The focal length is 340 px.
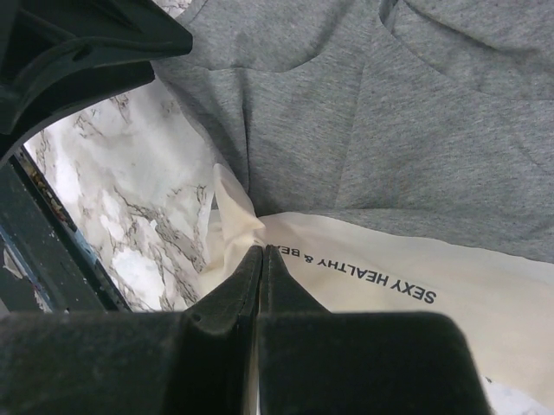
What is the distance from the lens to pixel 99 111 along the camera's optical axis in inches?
9.99

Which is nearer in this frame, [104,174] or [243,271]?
[243,271]

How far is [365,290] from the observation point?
7.93 inches

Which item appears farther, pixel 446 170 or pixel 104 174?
pixel 104 174

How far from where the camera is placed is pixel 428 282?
0.19m

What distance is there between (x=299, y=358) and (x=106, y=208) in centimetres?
27.7

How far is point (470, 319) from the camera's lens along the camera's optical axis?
0.600 ft

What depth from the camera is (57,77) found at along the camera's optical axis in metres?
0.13

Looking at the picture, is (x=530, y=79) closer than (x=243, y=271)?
No

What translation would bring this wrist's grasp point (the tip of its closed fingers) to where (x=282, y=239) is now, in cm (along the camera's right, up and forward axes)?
(0.8, 0.1, 5.8)

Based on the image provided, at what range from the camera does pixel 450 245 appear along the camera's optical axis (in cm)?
17.8

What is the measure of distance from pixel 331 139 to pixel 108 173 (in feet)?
0.58

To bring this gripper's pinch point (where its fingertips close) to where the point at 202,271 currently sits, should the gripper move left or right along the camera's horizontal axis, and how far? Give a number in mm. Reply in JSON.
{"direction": "left", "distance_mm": 48}

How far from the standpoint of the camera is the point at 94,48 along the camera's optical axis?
13.3cm

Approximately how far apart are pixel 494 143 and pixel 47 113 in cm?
21.3

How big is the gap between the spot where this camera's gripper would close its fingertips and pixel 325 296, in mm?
79

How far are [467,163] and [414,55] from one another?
0.06 m

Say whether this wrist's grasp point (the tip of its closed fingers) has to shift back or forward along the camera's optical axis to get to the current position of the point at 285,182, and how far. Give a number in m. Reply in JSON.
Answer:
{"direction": "forward", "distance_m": 0.057}

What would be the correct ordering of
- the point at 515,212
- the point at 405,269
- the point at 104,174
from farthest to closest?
the point at 104,174 → the point at 405,269 → the point at 515,212

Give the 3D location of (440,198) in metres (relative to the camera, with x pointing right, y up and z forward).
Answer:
(0.083, 0.006, 0.176)

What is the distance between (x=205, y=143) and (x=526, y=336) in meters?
0.21

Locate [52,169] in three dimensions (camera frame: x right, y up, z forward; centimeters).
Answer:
(-19.3, 3.4, 28.6)

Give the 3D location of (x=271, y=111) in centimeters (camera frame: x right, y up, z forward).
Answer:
(-0.5, 5.7, 19.8)

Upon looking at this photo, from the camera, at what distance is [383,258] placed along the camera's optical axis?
0.632ft

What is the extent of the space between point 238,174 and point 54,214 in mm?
209

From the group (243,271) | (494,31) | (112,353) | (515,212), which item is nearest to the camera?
(112,353)

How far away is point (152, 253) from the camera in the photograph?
26.0 centimetres
